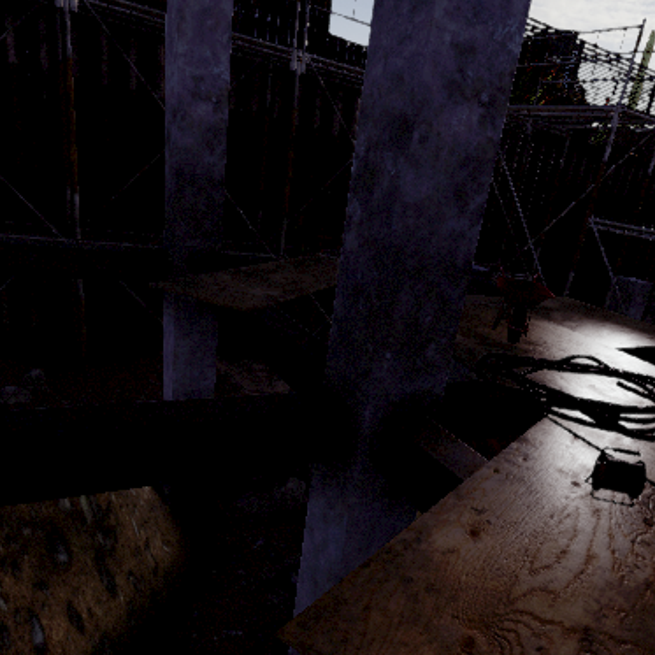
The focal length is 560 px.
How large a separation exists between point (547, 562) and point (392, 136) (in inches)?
93.5

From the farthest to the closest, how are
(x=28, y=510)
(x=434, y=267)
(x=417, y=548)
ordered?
(x=28, y=510) > (x=434, y=267) > (x=417, y=548)

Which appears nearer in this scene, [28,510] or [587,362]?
[587,362]

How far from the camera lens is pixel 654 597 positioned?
2059 millimetres

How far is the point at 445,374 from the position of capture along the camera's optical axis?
3.74 meters

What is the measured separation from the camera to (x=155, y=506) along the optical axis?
7.72 m

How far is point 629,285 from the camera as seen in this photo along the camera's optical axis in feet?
41.0

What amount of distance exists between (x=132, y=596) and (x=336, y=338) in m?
4.85

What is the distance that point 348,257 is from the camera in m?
3.73

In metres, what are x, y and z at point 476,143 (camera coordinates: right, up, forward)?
(0.86, 1.02, 3.31)

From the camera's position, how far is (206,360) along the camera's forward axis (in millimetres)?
8380

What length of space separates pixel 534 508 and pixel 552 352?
10.4ft

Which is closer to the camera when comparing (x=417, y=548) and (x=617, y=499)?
(x=417, y=548)

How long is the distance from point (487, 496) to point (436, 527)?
1.52 feet

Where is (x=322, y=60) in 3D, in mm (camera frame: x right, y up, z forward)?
(-14, 5211, 12342)

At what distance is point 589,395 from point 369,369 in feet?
6.63

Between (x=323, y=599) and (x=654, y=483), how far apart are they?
217 cm

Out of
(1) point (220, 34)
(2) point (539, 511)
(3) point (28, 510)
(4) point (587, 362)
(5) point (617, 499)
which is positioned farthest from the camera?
(1) point (220, 34)

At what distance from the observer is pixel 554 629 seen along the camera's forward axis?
72.3 inches

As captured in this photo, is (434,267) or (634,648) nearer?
(634,648)

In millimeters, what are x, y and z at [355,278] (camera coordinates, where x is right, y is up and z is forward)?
(194, 294, 3651)

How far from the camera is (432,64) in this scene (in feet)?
10.0

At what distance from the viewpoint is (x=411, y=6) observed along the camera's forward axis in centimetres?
314
